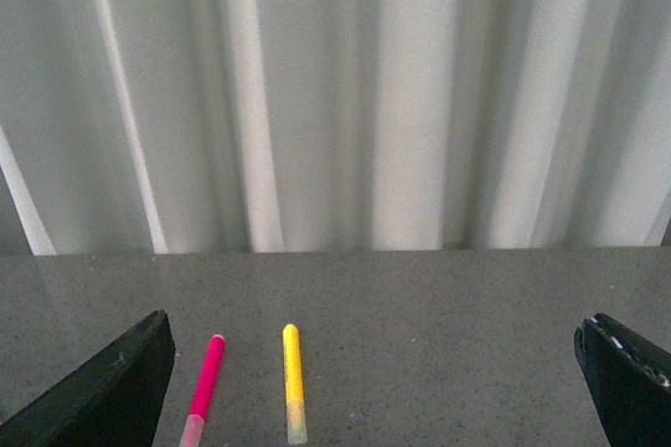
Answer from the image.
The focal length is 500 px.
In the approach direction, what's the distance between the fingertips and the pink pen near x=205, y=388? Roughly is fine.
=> 0.23 meters
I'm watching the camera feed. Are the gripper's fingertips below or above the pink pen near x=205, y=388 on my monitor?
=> above
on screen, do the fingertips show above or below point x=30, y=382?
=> above
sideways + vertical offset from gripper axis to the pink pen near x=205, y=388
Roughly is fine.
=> 0.12 meters left, 0.28 meters down
